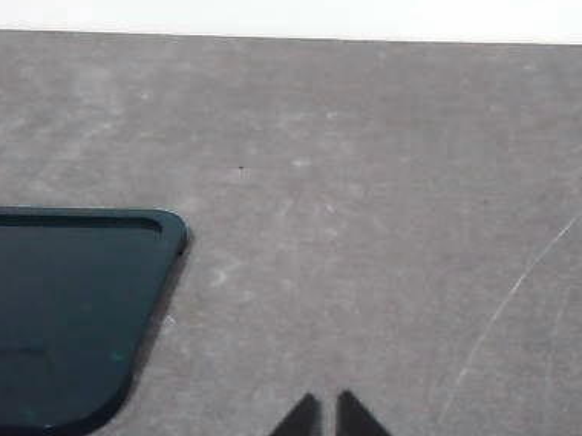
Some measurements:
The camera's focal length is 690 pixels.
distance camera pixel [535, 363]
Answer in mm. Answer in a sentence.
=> In this image, the depth of pixel [535, 363] is roughly 291 mm.
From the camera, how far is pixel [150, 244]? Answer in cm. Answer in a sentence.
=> From the viewpoint of this photo, pixel [150, 244] is 37.4 cm away.
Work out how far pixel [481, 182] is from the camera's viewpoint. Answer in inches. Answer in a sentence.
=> Seen from the camera, pixel [481, 182] lies at a depth of 17.1 in.
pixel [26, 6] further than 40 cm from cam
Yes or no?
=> yes
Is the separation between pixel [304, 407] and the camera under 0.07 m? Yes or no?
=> no
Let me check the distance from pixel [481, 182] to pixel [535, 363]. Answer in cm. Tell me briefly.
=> Straight-line distance, pixel [481, 182] to pixel [535, 363]: 16.6 cm.
